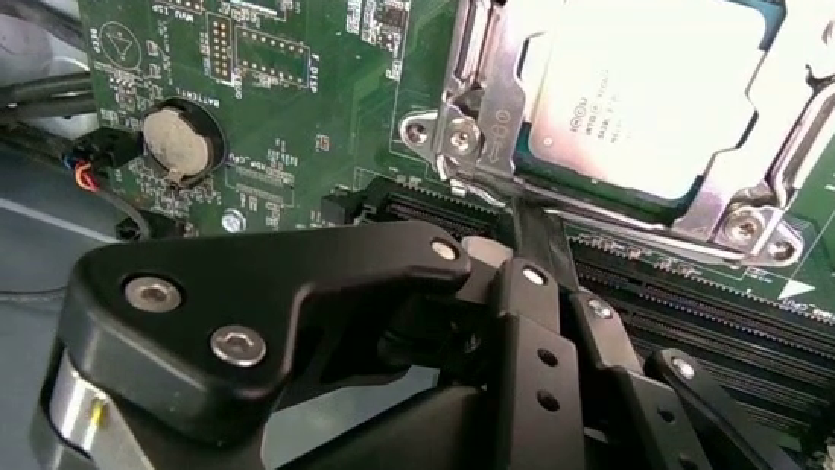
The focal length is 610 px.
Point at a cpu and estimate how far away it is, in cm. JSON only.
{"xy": [647, 81], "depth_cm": 12.5}
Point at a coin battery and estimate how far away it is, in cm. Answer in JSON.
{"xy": [181, 142], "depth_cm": 16.5}
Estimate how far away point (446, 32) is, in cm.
13.7
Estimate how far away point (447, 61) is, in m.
0.140
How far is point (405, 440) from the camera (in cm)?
7.5
